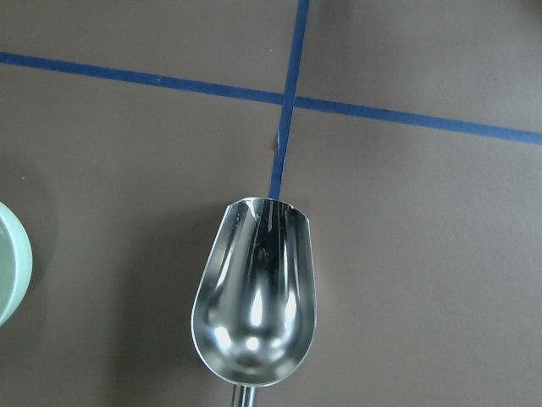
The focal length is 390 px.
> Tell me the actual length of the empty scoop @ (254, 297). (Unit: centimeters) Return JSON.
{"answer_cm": 14.9}
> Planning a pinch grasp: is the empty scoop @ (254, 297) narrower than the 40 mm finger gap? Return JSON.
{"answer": false}
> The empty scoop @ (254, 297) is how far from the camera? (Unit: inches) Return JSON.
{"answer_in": 12.5}
